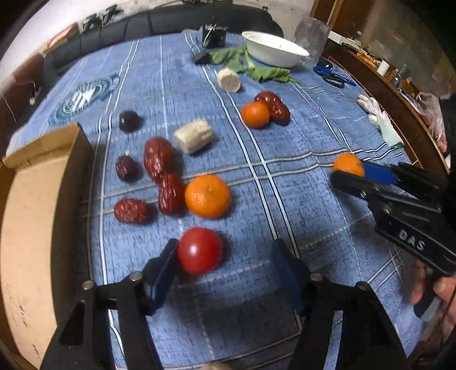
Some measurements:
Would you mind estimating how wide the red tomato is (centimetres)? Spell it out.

Three centimetres.

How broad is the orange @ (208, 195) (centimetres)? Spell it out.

Three centimetres.

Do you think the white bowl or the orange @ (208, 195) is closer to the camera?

The orange.

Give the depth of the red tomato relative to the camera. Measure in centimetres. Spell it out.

Ten centimetres.

